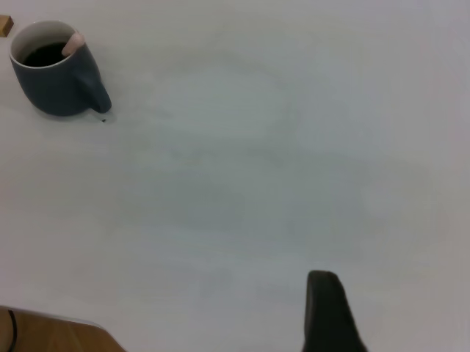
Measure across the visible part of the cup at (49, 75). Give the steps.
Physical size ≈ 9.3 cm
Endpoints: (22, 87), (92, 57)
Size in the image = √((92 − 22)² + (87 − 57)²) = 76 px
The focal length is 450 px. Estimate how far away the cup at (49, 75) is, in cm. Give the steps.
Distance = focal length × physical size ÷ size in the image = 450 × 9.3 ÷ 76 = 55.1 cm
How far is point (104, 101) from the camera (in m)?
0.58
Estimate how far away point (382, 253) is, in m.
0.50
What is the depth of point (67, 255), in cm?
49.0
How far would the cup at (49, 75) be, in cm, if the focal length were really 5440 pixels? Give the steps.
Distance = focal length × physical size ÷ size in the image = 5440 × 9.3 ÷ 76 = 665.7 cm
